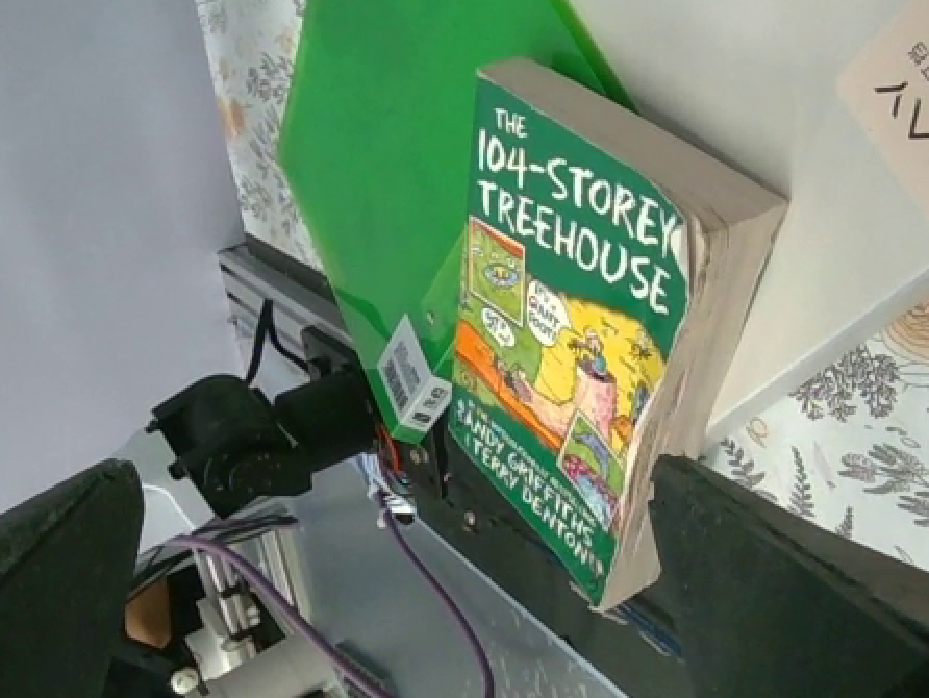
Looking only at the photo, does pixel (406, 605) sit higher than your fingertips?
No.
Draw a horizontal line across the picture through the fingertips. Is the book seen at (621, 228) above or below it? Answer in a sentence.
In the picture, the book seen at (621, 228) is above the fingertips.
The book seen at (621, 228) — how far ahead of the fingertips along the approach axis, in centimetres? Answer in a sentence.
Moving straight along its axis, the tool tip reaches the level of the book seen at (621, 228) after 15.0 centimetres.
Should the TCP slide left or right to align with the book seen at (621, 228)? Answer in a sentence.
The book seen at (621, 228) is positioned to the gripper's right.
